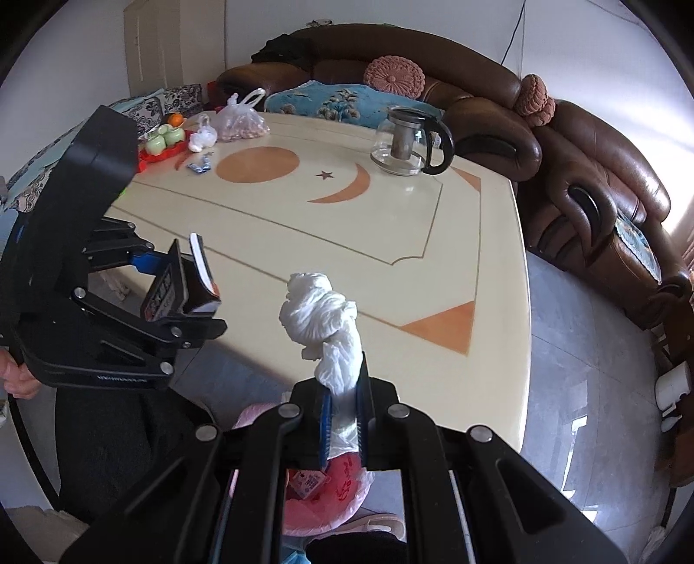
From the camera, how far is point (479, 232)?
0.479m

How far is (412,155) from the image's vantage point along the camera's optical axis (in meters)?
0.561

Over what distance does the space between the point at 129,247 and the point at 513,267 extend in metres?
0.554

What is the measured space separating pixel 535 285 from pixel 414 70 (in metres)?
1.371

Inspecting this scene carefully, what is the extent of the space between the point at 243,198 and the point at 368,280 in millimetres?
301

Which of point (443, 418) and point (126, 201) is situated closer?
point (443, 418)

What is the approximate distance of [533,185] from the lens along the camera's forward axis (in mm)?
1031

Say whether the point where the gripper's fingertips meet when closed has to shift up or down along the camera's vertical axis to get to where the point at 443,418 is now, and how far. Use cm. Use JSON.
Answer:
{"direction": "down", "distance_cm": 11.1}

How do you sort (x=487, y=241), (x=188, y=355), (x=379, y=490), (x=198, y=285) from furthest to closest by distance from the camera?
(x=188, y=355) → (x=379, y=490) → (x=487, y=241) → (x=198, y=285)

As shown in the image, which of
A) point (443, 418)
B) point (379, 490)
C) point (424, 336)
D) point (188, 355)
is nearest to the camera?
point (443, 418)

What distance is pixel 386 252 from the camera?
41.7 centimetres

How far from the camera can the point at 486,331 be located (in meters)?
0.347

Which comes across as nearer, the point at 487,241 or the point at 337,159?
the point at 487,241

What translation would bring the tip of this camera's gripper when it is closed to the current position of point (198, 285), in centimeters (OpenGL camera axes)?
(-9.0, 4.1, -1.7)

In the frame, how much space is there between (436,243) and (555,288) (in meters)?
1.131

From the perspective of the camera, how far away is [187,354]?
2.455 feet

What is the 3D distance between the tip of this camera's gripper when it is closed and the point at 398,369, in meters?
0.196

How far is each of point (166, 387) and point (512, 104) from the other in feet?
6.392

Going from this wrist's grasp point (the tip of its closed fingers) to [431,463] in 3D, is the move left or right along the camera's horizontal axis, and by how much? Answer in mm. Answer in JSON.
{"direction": "right", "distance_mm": 20}

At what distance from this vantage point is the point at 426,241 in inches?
17.37

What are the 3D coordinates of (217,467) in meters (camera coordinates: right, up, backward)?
(-0.033, -0.046, -0.054)

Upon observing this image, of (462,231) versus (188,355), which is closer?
(462,231)

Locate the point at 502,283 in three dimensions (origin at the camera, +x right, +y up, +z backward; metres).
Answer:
(0.276, 0.016, -0.405)

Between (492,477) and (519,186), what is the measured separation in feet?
5.134

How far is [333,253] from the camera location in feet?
1.332

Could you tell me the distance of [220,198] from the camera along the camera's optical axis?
473 millimetres

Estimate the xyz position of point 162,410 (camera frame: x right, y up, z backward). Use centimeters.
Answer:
(-27.4, -17.9, -30.8)
